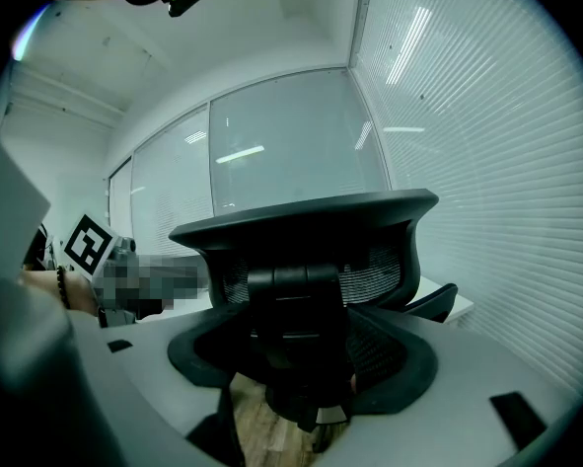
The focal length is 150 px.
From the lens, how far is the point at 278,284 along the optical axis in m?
0.091

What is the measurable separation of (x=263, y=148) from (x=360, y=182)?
0.707 meters

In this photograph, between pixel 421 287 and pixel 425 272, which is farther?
pixel 425 272

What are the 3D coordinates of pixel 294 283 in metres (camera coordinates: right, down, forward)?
(0.002, 0.031, 0.090)

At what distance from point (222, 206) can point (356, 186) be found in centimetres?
94.5

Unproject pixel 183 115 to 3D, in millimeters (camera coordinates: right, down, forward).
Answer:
(-1080, -1171, 1047)

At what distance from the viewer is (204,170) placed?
1.035 metres

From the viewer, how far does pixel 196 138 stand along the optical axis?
1037 millimetres

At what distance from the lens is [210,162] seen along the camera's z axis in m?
1.027

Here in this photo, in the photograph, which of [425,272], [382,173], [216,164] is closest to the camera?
[425,272]

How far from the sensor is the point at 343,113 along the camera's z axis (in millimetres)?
869

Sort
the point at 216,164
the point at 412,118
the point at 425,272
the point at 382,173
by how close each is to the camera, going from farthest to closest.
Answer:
the point at 216,164
the point at 382,173
the point at 425,272
the point at 412,118

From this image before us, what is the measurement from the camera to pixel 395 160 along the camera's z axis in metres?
0.730

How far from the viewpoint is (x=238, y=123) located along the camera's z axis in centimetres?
98.1

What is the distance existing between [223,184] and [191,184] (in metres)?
0.320

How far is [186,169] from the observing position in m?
1.064

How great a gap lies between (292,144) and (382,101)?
25.77 inches

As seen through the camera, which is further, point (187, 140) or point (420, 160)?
point (187, 140)

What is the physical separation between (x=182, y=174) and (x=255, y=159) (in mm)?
688

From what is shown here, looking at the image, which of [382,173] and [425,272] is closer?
[425,272]

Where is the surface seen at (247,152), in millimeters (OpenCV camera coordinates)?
(-326, -590, 981)

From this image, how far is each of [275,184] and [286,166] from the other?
0.142m

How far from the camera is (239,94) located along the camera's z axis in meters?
0.968
